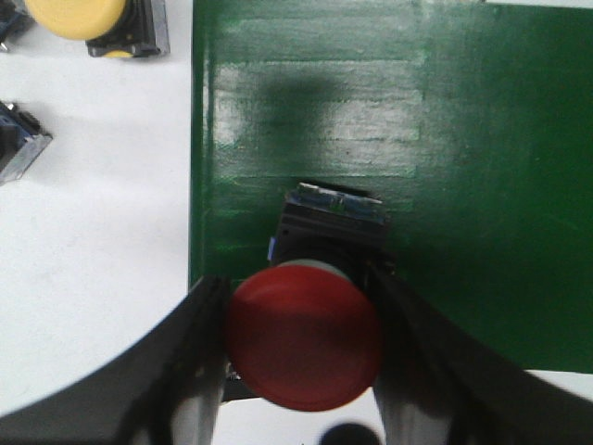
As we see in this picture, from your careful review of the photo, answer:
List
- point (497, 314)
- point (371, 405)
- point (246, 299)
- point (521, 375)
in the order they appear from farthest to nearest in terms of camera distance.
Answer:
1. point (371, 405)
2. point (497, 314)
3. point (246, 299)
4. point (521, 375)

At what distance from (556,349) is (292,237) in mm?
134

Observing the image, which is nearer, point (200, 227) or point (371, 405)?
point (200, 227)

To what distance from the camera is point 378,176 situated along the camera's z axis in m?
0.183

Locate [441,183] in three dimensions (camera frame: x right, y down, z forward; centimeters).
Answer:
(5.8, -0.8, 18.3)

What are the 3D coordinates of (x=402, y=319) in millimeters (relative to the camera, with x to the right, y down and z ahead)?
(23, 26, 99)

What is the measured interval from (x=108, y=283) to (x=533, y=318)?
22.2 centimetres

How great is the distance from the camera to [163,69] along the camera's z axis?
24.5 cm

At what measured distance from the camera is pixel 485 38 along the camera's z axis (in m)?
0.172

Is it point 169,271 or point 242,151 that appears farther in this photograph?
point 169,271

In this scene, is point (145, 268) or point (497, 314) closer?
point (497, 314)

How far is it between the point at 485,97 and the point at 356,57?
0.172 feet

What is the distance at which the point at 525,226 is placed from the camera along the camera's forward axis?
0.186m

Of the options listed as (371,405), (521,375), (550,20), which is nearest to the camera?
(521,375)

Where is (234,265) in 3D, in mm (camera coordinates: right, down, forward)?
(-26, 27, 191)

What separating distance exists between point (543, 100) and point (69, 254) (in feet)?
0.825

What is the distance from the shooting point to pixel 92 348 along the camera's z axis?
274mm

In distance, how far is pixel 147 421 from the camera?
0.064 m

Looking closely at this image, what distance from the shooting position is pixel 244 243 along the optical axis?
7.45 inches

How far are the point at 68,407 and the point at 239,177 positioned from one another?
127 mm

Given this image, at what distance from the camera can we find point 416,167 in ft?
0.598

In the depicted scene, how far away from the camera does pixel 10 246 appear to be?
263 millimetres

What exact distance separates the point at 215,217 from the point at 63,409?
0.126 metres
